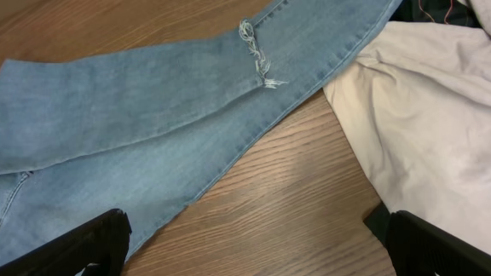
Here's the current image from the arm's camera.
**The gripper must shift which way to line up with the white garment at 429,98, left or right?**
Right.

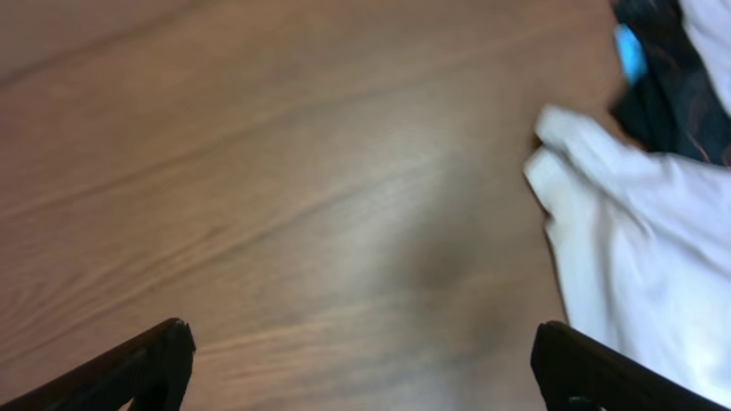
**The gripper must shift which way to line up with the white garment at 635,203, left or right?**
Right.

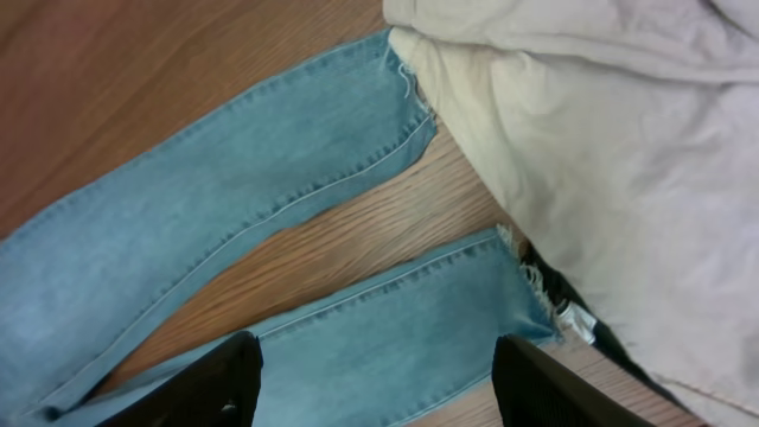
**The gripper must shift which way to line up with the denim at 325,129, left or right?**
Left.

